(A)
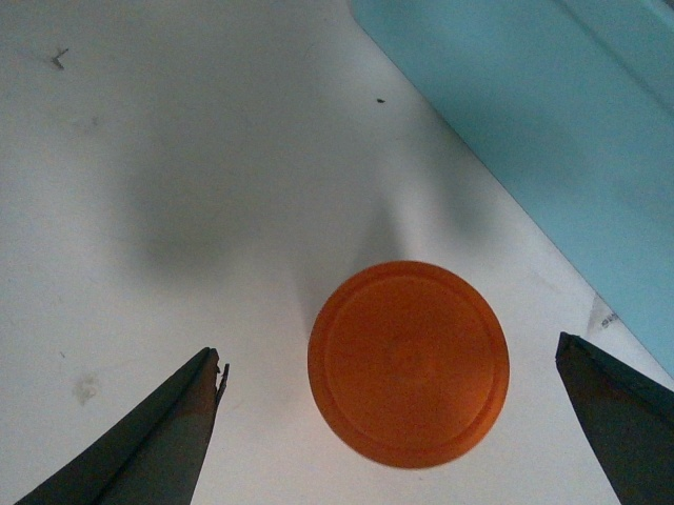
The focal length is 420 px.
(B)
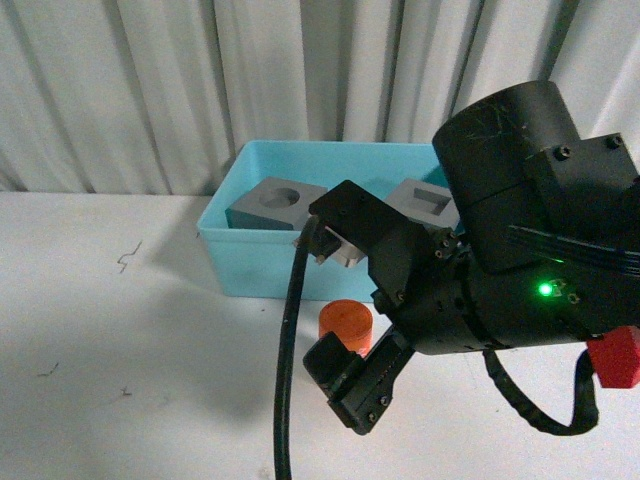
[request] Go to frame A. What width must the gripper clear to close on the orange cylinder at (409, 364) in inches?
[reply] 1.7 inches
